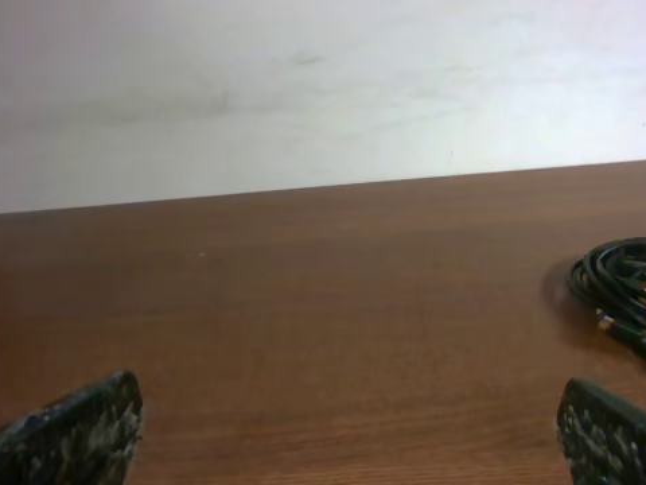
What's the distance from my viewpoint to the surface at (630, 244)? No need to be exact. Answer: 36 cm
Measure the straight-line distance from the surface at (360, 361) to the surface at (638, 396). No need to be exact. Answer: 19 cm
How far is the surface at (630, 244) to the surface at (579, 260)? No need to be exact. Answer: 5 cm
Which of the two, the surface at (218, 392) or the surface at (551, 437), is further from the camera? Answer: The surface at (218, 392)
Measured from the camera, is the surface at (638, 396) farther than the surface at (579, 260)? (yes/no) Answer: No
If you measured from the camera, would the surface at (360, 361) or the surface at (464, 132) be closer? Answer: The surface at (360, 361)
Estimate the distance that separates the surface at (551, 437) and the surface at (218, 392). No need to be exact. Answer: 23 cm
